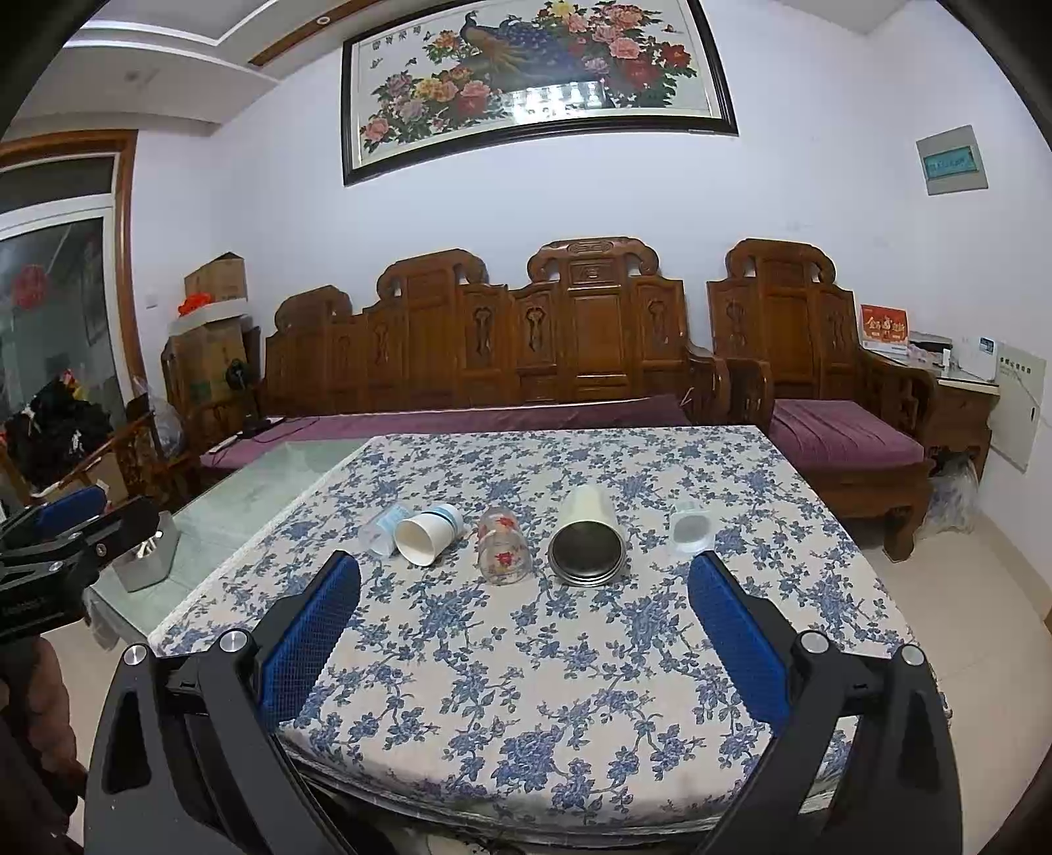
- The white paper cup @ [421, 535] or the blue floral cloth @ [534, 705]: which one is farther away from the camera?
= white paper cup
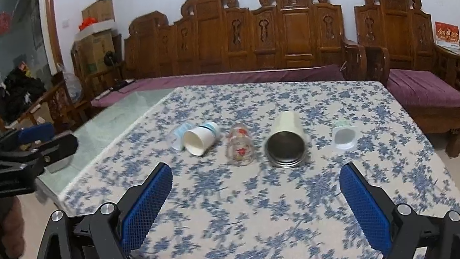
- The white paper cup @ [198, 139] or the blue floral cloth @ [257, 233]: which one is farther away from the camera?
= white paper cup
